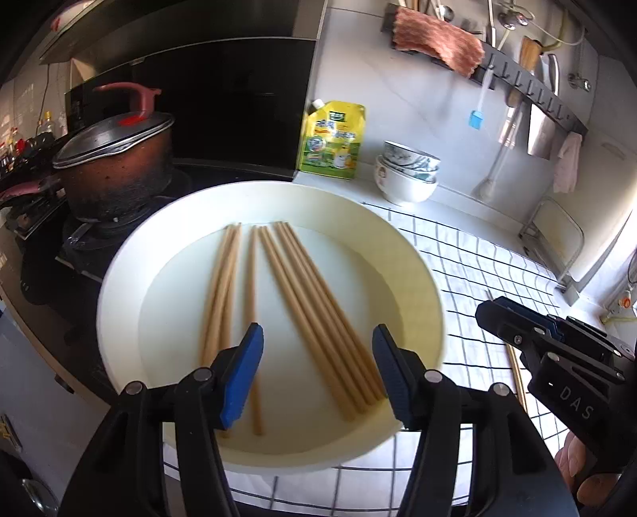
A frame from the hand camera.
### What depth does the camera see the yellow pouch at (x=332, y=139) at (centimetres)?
48 centimetres

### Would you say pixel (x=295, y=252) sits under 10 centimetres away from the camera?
no

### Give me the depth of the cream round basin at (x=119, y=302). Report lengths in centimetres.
15 centimetres

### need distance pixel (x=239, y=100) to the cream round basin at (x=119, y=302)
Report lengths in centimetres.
43 centimetres

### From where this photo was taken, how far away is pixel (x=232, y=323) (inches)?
8 inches

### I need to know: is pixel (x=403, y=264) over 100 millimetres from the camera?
yes

